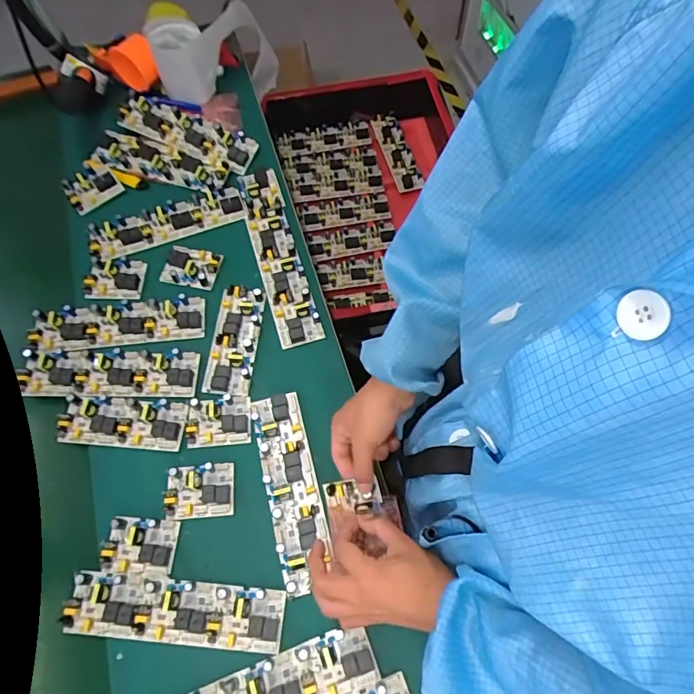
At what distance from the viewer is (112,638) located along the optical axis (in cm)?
54.3

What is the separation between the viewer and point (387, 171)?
1177 millimetres

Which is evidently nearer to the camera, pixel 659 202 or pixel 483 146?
pixel 659 202

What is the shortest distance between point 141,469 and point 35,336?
0.255 metres

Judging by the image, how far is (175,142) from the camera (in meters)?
0.855

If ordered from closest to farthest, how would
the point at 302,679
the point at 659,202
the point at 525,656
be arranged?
the point at 659,202 < the point at 525,656 < the point at 302,679

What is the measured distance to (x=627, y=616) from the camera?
0.822 ft

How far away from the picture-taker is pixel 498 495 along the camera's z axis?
0.300 metres

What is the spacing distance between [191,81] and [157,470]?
2.465 feet

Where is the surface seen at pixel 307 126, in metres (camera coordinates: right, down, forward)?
(-0.102, -0.569, 1.262)

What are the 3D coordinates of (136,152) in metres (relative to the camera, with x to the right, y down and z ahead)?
(-0.368, -0.340, 0.853)

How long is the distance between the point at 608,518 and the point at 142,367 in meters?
0.590

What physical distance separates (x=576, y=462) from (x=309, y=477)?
1.337 feet

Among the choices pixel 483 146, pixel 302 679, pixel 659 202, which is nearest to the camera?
pixel 659 202

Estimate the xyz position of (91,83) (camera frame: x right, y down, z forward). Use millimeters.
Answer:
(-463, -478, 884)

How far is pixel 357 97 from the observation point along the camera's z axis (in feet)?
4.037

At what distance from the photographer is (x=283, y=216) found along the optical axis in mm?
774

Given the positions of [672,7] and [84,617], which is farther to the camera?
[84,617]

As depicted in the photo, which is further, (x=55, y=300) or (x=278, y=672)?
(x=55, y=300)

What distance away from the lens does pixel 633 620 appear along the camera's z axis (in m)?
0.249

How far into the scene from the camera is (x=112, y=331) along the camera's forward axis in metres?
0.698

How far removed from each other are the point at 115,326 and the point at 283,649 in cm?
47.5

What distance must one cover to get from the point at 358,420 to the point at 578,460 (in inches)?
10.64
